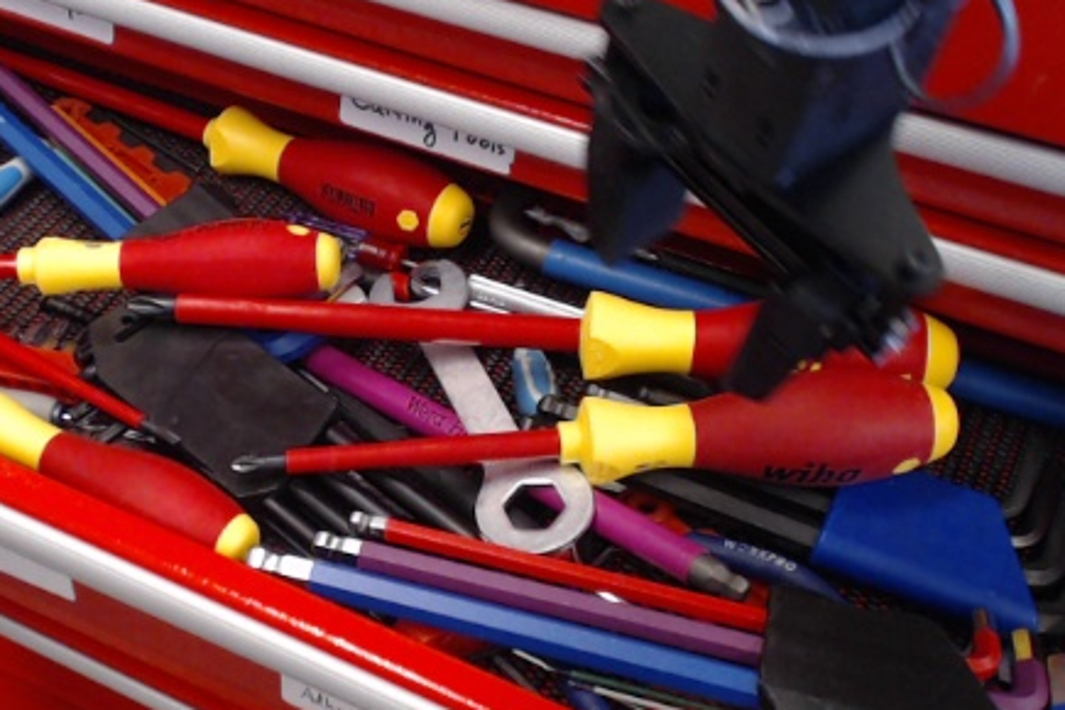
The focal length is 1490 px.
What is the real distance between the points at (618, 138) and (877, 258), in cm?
7.0
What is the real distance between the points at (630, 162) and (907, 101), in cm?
6.4
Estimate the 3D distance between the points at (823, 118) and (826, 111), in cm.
0.2
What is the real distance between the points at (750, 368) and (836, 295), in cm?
3.9
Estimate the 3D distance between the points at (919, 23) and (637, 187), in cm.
8.7
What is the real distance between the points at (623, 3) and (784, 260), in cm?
7.0
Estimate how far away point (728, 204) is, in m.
0.341
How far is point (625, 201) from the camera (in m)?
0.371
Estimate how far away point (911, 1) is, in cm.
28.1
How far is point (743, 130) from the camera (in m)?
0.312
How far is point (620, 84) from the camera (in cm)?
34.8
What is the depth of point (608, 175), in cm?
35.9
